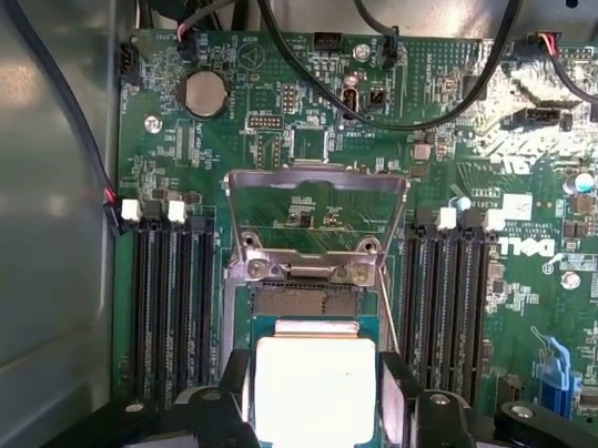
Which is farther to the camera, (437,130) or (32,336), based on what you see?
(437,130)

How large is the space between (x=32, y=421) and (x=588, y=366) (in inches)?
9.37

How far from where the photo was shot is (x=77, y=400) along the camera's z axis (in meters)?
0.180

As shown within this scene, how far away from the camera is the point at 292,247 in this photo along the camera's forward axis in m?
0.205

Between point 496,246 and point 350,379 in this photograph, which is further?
point 496,246

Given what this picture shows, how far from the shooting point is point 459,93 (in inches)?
8.07

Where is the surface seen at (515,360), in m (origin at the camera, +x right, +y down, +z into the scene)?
(0.102, 0.065, 0.206)

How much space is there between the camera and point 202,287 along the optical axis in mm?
200

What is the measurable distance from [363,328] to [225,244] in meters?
0.083

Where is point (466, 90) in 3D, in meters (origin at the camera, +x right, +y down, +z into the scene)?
(0.077, -0.061, 0.205)

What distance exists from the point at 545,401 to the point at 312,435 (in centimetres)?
13.0

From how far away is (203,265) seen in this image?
0.657 ft

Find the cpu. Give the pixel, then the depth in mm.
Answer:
(316, 396), 138 mm

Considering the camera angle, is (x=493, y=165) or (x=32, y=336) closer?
(x=32, y=336)

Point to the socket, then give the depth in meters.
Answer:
(310, 297), 0.199 meters

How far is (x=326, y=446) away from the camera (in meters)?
0.136

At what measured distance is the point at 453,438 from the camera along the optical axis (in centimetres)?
8.6

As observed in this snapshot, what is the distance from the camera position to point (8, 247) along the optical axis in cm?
13.1

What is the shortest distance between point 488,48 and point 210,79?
0.128m
